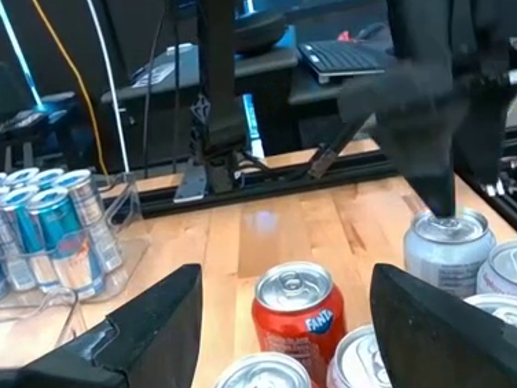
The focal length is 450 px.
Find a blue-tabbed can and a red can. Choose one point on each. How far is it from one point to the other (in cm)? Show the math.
Blue-tabbed can: pixel (50, 205), depth ~ 51.7 cm
Red can: pixel (297, 308), depth ~ 29.1 cm
Offset in the image plane ~ 26.6 cm
Depth offset = 51.7 - 29.1 = 22.6 cm
Straight-line distance = sqrt(offset in the image plane**2 + depth offset**2) = sqrt(26.6**2 + 22.6**2) = 34.9 cm
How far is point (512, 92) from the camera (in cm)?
30.9
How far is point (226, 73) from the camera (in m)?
0.60
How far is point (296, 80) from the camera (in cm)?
110.9
